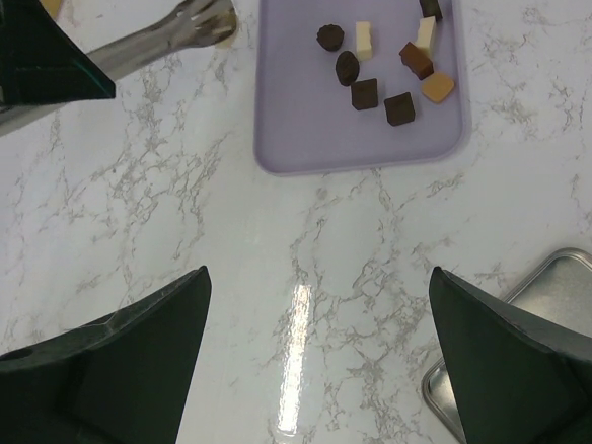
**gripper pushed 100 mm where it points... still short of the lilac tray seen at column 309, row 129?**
Yes.

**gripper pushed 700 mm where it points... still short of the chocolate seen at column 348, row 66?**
No.

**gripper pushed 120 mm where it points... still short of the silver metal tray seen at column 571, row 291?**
No.

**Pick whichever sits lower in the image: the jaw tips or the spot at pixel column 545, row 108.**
The jaw tips.

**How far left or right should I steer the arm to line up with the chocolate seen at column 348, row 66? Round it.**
Right by 3 cm.

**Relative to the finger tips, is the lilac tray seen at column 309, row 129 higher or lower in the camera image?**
Higher.

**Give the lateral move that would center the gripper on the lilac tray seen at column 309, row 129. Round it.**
Left by 1 cm.

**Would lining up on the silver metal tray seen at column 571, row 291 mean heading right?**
Yes.

